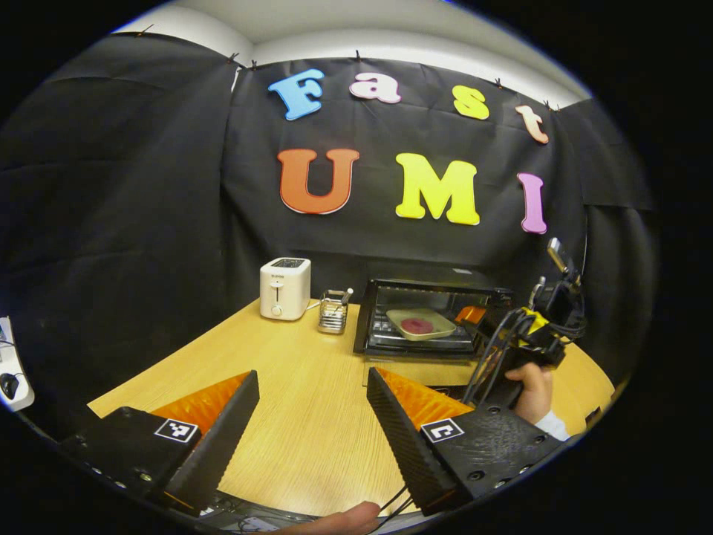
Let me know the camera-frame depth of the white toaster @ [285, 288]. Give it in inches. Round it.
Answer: 22in
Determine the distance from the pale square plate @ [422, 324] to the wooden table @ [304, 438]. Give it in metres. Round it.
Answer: 0.37m
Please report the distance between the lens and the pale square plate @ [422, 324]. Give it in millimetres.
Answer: 508mm
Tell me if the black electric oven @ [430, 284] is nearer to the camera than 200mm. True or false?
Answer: false
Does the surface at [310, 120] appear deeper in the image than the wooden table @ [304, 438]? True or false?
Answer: true
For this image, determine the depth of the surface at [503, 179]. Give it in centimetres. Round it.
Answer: 78cm
